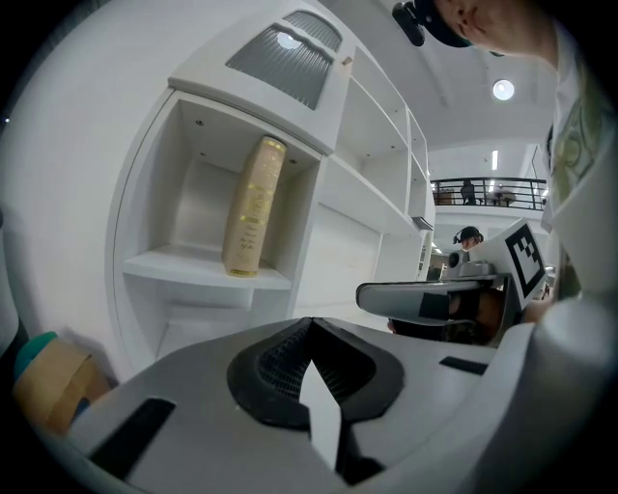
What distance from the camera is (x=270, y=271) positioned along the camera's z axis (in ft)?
0.902

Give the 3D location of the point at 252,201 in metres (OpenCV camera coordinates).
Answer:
(-0.083, -0.066, 0.197)

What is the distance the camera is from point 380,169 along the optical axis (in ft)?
1.907

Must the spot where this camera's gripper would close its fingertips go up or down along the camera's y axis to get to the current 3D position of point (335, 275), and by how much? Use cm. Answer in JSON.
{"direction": "down", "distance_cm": 7.9}

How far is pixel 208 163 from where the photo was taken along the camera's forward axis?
31.1 cm

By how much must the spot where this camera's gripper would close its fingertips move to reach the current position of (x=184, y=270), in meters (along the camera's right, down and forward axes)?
(-0.172, -0.022, 0.045)

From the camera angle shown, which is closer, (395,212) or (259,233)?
(259,233)

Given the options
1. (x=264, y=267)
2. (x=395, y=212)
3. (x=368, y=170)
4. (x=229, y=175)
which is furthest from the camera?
(x=368, y=170)

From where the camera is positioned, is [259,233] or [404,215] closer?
[259,233]

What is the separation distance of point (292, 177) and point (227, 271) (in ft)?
0.828

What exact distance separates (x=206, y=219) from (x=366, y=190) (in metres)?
0.436

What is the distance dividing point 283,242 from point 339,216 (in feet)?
1.303

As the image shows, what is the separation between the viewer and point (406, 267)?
0.713 metres

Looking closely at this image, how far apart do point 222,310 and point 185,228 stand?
257mm

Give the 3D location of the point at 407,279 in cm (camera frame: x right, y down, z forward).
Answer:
(53.0, 17.8, 69.4)

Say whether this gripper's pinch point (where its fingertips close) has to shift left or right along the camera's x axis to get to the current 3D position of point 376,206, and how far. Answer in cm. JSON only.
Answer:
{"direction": "right", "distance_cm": 21.1}

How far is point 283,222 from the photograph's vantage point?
309mm

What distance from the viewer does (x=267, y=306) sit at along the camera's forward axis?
29.9 centimetres

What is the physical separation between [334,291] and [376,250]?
381 mm

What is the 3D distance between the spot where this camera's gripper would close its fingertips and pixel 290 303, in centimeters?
15.2

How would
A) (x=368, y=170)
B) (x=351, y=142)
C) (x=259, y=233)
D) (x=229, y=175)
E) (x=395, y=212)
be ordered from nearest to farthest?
(x=259, y=233)
(x=229, y=175)
(x=395, y=212)
(x=351, y=142)
(x=368, y=170)

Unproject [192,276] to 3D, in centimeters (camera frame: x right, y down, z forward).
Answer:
(-15.2, 3.9, 15.7)

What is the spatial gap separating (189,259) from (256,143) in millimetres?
235

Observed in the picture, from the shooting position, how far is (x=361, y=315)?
791 mm

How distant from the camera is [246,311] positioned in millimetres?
423

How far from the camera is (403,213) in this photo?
47.9cm

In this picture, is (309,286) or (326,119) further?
(309,286)
